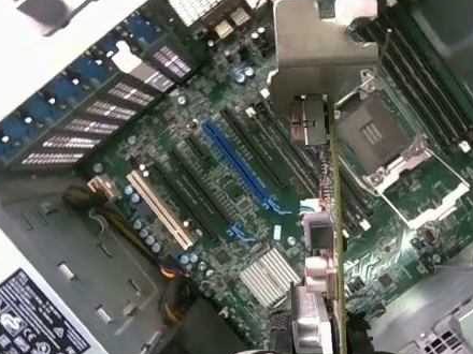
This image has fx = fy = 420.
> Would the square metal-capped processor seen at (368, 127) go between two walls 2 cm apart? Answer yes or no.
No
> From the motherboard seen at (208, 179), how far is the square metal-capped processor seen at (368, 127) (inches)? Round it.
That's roughly 6 in.
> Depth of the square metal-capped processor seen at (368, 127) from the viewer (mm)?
Looks like 390 mm.
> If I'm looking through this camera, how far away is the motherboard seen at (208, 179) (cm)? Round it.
Roughly 39 cm from the viewpoint.
